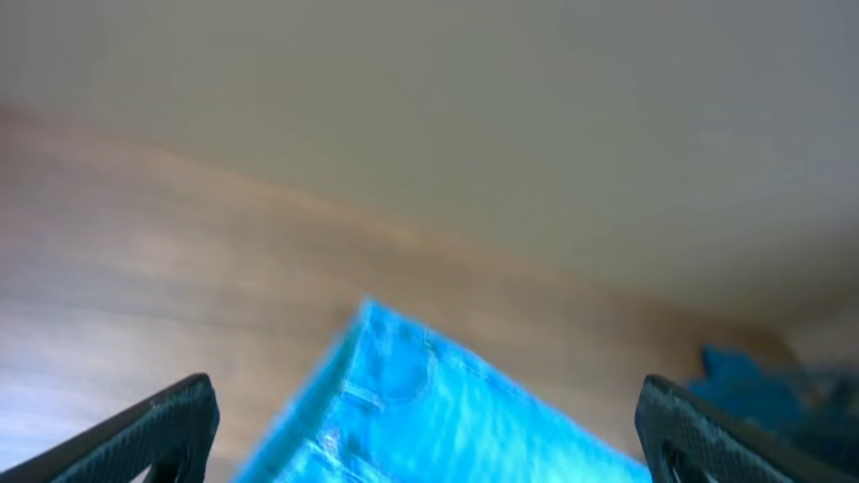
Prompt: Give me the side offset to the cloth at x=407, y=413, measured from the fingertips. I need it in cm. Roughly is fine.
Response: 3 to the left

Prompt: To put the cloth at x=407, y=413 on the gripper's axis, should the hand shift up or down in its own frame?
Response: down

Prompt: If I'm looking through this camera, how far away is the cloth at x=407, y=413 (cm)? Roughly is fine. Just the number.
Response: 50

